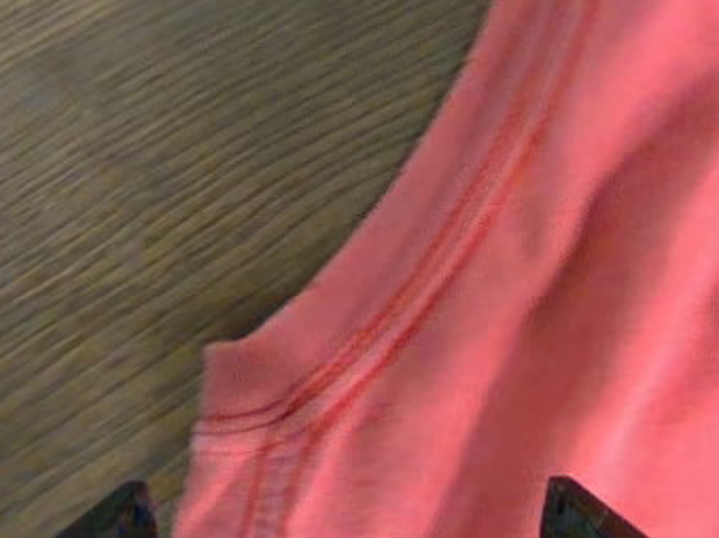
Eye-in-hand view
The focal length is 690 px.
Q: Depth to the spot at pixel (x=149, y=73), please.
1: 3.5 centimeters 2: 15.3 centimeters 3: 5.7 centimeters 4: 9.4 centimeters
A: 2: 15.3 centimeters
Q: dist the spot at pixel (x=151, y=291) to the spot at pixel (x=251, y=60)?
1: 11.3 centimeters 2: 2.7 centimeters 3: 5.6 centimeters 4: 23.0 centimeters
A: 3: 5.6 centimeters
Q: What is the depth value of the spot at pixel (x=308, y=18)?
1: 29.8 centimeters 2: 15.6 centimeters 3: 8.2 centimeters 4: 4.3 centimeters
A: 2: 15.6 centimeters
Q: How far away from the viewer does the spot at pixel (x=251, y=60) sit?
1: 28.6 centimeters 2: 15.4 centimeters 3: 8.3 centimeters
A: 2: 15.4 centimeters
Q: How far from the camera would you say the spot at pixel (x=261, y=452) is?
1: 26.2 centimeters 2: 13.8 centimeters 3: 49.7 centimeters 4: 7.3 centimeters
A: 2: 13.8 centimeters
